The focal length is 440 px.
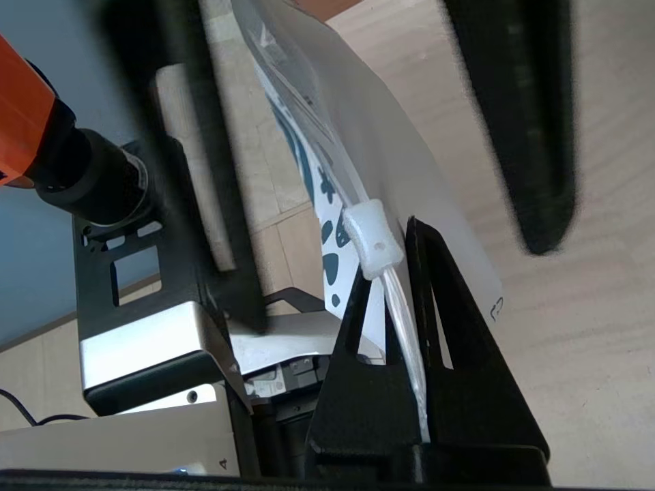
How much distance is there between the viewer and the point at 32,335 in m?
1.39

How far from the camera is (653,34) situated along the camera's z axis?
0.22 metres

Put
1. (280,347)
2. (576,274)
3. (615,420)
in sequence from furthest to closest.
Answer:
1. (280,347)
2. (576,274)
3. (615,420)

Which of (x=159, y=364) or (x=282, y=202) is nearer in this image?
(x=159, y=364)

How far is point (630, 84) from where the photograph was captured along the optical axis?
214 millimetres

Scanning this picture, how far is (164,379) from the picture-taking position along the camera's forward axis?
1.498 ft

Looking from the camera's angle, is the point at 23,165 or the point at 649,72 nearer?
the point at 649,72

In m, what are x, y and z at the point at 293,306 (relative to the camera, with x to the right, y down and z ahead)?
(-0.063, 0.118, 0.860)

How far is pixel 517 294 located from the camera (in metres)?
0.20

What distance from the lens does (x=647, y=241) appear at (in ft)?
0.62

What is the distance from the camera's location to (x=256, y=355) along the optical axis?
829 millimetres

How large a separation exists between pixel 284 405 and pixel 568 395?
2.446ft

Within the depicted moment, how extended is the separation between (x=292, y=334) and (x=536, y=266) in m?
0.65

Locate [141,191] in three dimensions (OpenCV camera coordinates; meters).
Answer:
(-0.204, -0.060, 0.506)

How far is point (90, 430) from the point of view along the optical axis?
287mm

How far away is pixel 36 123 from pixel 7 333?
1.20 metres

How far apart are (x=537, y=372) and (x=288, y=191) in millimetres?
1087
